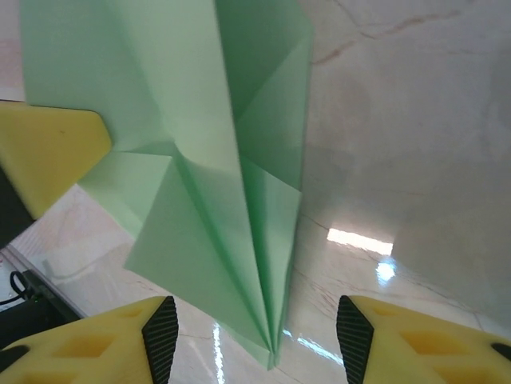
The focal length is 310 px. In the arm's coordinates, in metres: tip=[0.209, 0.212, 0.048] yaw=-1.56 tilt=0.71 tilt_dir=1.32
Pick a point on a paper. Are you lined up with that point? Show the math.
Paper: pixel (196, 83)
Spot straight below the gripper: (322, 259)
Error right in the image ≈ -0.037 m
Error up in the image ≈ 0.066 m
Image right, in the arm's axes = (cos(yaw), sin(yaw)) = (cos(-1.56), sin(-1.56)) = (0.011, -1.000)
Image up, in the arm's axes = (-sin(yaw), cos(yaw)) = (1.000, 0.011)
Move = error right × image right + error up × image up = -0.037 × (0.011, -1.000) + 0.066 × (1.000, 0.011) = (0.066, 0.038) m
Goal = tip + move = (0.209, 0.212) + (0.066, 0.038) = (0.275, 0.250) m
Distance to move = √(0.066² + 0.038²) = 0.076 m
Lined up (within 0.02 m)? 0.076 ≥ 0.02, so no
